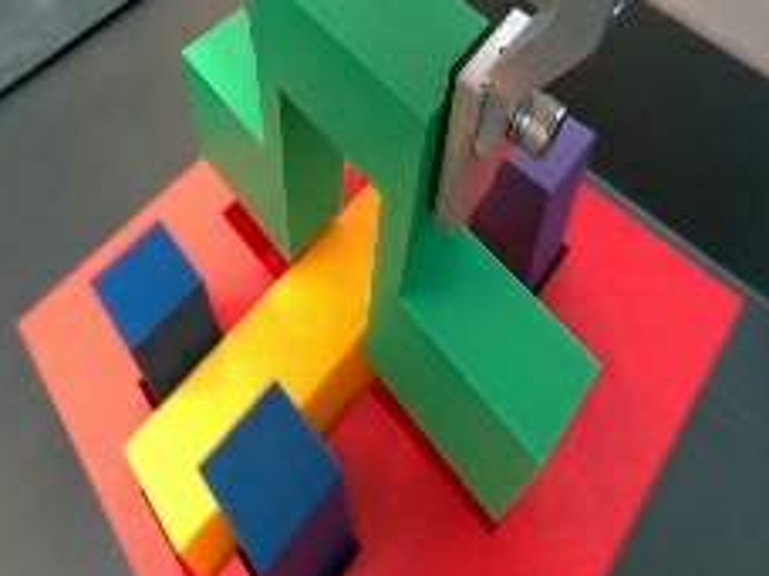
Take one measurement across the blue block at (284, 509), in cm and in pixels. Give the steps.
True span ≈ 3.0 cm
Opposite edges: (237, 534), (342, 480)
Apparent span = √((342 - 237)² + (534 - 480)²) = 118 px
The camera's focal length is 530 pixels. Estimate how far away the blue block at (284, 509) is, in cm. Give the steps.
Distance = focal length × true span / apparent span = 530 × 3.0 / 118 = 13.5 cm
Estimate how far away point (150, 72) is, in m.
0.411
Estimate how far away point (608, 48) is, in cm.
29.5
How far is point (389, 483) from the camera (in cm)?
19.7
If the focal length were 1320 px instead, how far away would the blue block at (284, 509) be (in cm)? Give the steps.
Distance = focal length × true span / apparent span = 1320 × 3.0 / 118 = 33.6 cm
